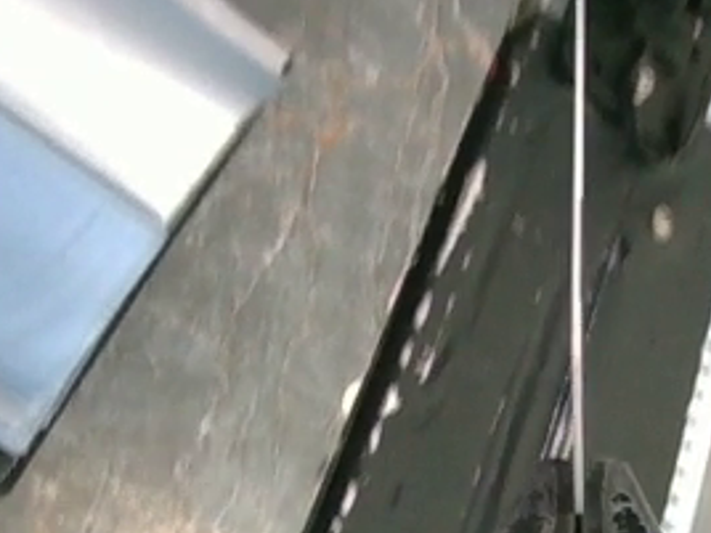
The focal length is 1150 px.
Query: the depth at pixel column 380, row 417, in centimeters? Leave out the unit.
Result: 35.5
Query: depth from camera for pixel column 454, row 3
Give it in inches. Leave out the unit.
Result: 16.5
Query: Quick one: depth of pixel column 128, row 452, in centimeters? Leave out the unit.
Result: 31.7
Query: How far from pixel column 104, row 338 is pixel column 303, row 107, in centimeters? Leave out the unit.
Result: 10.1
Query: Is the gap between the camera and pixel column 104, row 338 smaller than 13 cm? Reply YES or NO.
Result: NO
